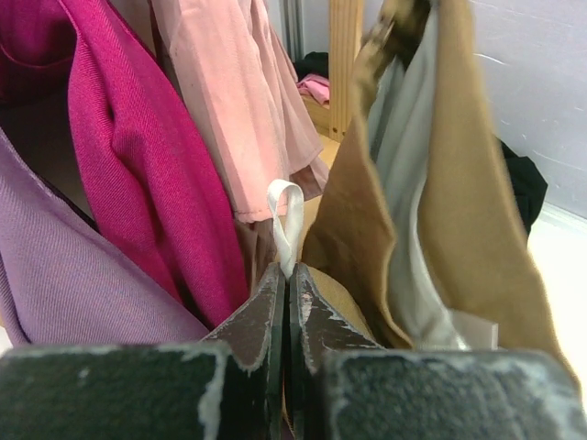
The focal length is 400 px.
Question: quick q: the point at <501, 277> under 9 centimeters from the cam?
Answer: nope

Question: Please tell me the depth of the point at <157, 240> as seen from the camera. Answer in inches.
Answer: 6.7 inches

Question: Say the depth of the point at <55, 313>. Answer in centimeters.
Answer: 15.4 centimeters

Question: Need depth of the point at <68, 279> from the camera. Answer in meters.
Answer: 0.153 meters

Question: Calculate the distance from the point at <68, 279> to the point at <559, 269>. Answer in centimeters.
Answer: 60.0 centimeters

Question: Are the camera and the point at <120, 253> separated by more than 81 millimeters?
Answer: yep

